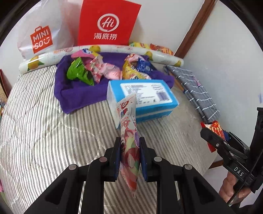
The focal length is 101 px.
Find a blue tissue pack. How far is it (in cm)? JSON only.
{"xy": [143, 97], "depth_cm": 19.9}
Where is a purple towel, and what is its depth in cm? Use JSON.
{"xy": [79, 91], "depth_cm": 19.1}
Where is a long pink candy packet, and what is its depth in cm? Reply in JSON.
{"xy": [129, 135], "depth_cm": 10.6}
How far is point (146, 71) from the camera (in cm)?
33.0
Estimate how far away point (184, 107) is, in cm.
32.3
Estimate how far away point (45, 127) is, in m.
0.160
